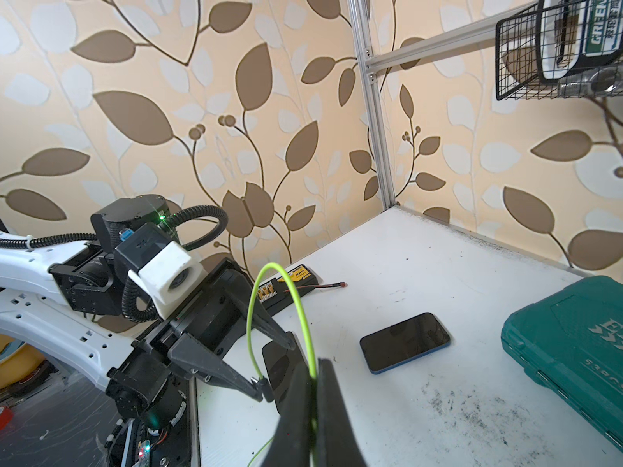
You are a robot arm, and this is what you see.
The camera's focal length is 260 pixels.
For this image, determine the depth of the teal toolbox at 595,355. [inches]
In camera coordinates, the teal toolbox at 595,355 has a depth of 12.8 in.
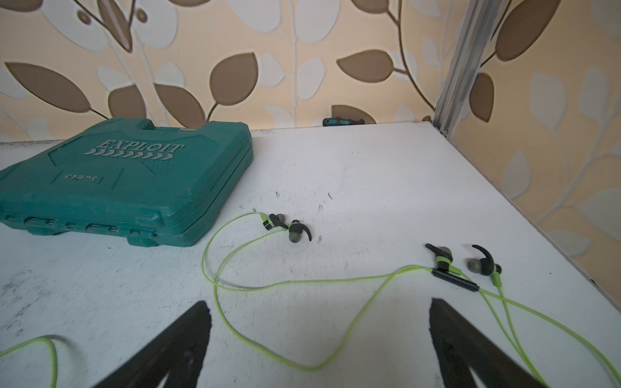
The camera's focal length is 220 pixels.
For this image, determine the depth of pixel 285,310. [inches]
In camera coordinates, pixel 285,310 has a depth of 7.4 in.
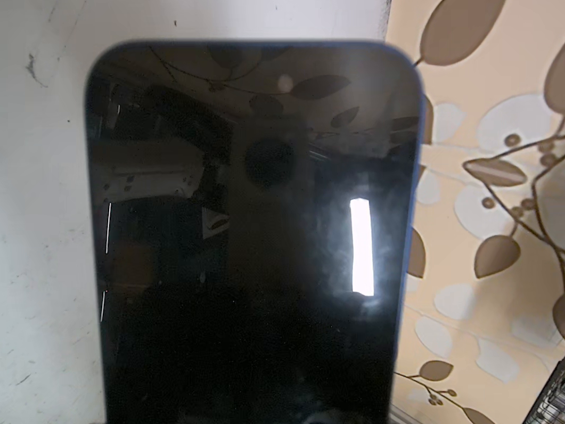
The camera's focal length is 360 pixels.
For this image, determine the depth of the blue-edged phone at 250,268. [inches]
In camera coordinates, the blue-edged phone at 250,268 has a depth of 3.2 in.
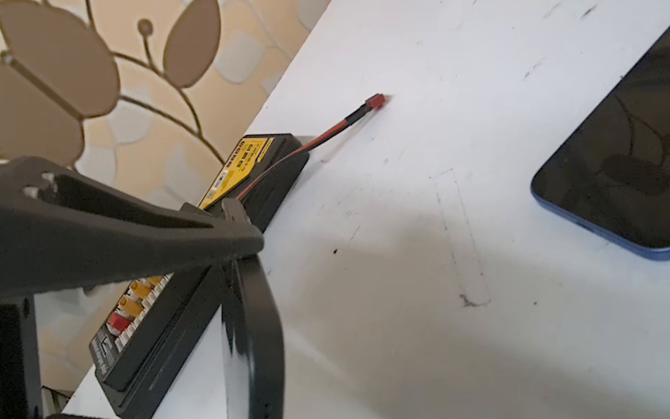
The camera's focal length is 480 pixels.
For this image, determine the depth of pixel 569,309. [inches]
In camera coordinates, pixel 569,309 has a depth of 8.0 in.
